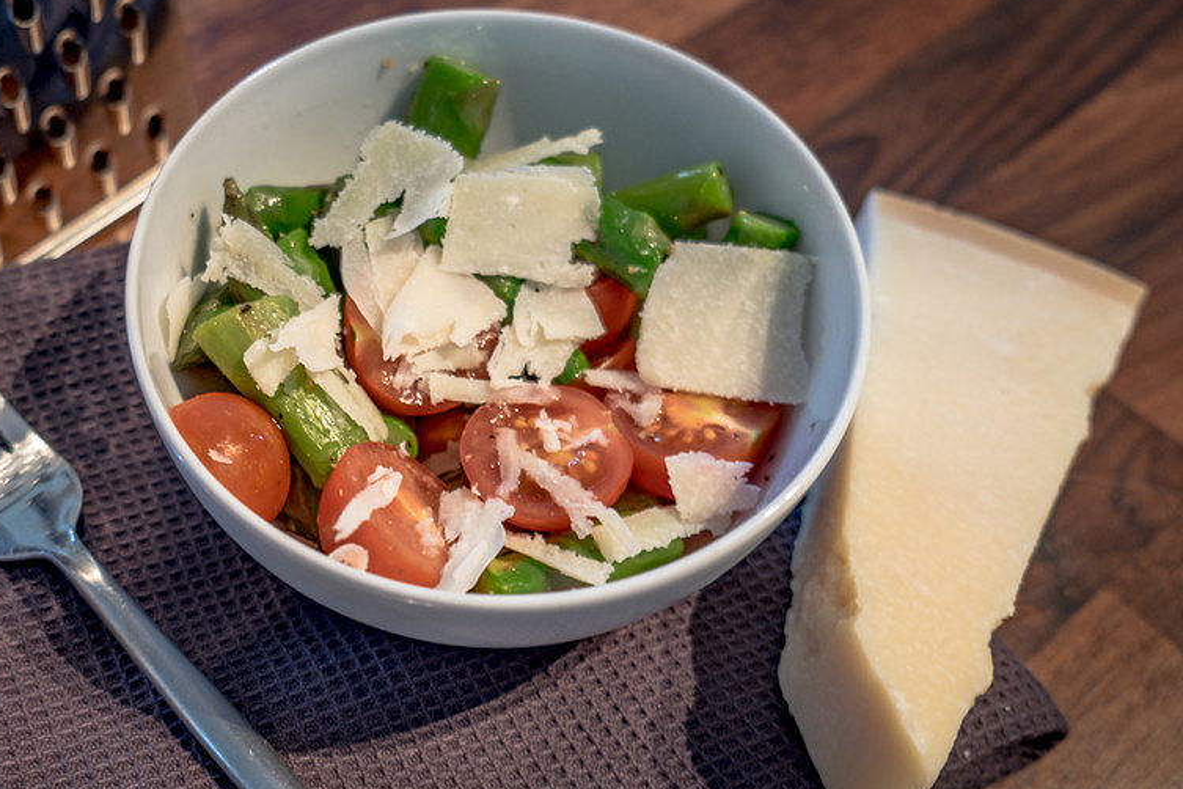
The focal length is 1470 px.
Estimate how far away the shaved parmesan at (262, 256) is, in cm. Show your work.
Edges: (208, 258), (324, 293)
Real span ≈ 2.5 cm
Span in pixels = √((324 − 208)² + (293 − 258)²) = 121 px
Distance = focal length × real span ÷ span in pixels = 1470 × 2.5 ÷ 121 = 30.4 cm
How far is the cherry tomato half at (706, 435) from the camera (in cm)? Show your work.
Edges: (615, 421), (783, 411)
Real span ≈ 3.4 cm
Span in pixels = √((783 − 615)² + (421 − 411)²) = 168 px
Distance = focal length × real span ÷ span in pixels = 1470 × 3.4 ÷ 168 = 29.8 cm
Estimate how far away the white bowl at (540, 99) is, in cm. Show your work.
Edges: (124, 317), (867, 317)
Real span ≈ 15.9 cm
Span in pixels = 867 − 124 = 743 px
Distance = focal length × real span ÷ span in pixels = 1470 × 15.9 ÷ 743 = 31.5 cm
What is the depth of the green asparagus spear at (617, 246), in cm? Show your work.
Edges: (576, 245), (650, 285)
Real span ≈ 1.7 cm
Span in pixels = √((650 − 576)² + (285 − 245)²) = 84 px
Distance = focal length × real span ÷ span in pixels = 1470 × 1.7 ÷ 84 = 29.8 cm
